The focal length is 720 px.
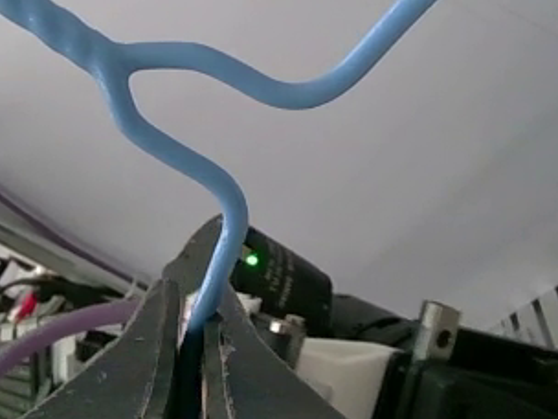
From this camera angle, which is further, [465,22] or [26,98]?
[26,98]

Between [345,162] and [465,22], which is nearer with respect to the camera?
[465,22]

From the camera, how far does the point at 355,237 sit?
2.395 feet

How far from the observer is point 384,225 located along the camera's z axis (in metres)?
0.717

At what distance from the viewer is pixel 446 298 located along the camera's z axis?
2.582ft

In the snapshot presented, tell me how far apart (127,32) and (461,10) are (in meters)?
0.267

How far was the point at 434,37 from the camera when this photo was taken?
580 mm

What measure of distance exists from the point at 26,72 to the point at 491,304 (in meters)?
0.527

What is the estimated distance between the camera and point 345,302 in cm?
31.0

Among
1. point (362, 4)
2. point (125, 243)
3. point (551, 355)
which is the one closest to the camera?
point (551, 355)

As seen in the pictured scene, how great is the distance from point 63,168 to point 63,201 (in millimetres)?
45

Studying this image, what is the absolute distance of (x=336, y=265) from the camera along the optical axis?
76.0 centimetres

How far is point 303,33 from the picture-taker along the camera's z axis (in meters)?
0.583

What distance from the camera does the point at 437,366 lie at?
8.77 inches

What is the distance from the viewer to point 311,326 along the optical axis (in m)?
0.281

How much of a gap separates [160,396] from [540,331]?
0.740m

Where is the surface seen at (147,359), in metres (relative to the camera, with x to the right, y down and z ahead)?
(-0.018, 0.020, 0.096)

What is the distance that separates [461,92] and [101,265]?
0.402 m

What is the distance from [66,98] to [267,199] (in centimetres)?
21.1

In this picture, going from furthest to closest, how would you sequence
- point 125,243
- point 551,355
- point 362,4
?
point 125,243 > point 362,4 > point 551,355

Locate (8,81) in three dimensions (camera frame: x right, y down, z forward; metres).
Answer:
(-0.243, -0.114, 0.622)

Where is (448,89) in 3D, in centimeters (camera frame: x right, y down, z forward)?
(14.0, -10.0, 61.1)

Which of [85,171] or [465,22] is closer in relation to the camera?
[465,22]
